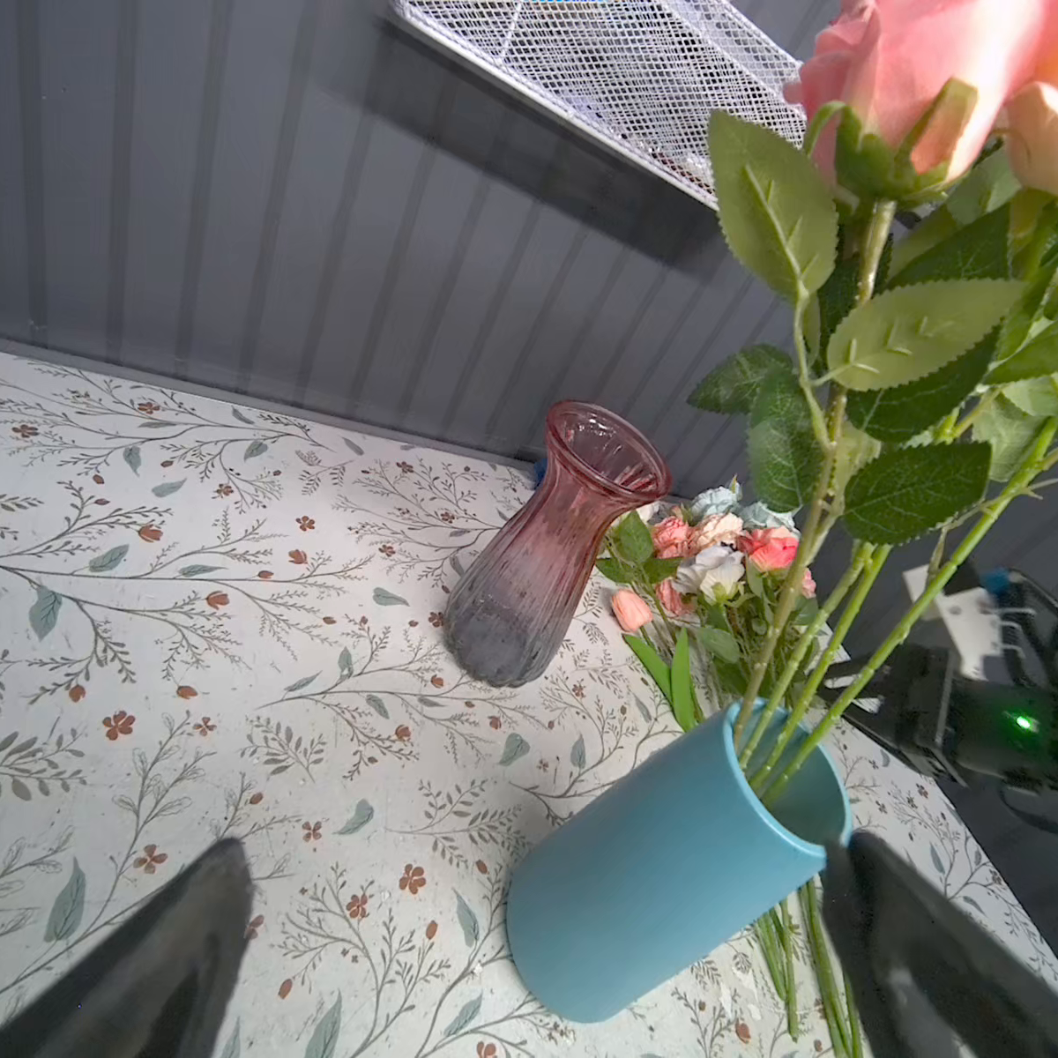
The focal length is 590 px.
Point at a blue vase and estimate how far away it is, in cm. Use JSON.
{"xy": [674, 861], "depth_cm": 27.5}
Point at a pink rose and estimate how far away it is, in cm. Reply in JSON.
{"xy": [632, 611], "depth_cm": 62.3}
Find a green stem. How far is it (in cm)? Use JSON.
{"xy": [1038, 460], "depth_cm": 20.6}
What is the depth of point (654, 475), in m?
0.430
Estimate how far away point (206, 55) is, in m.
0.451
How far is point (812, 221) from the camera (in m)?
0.182
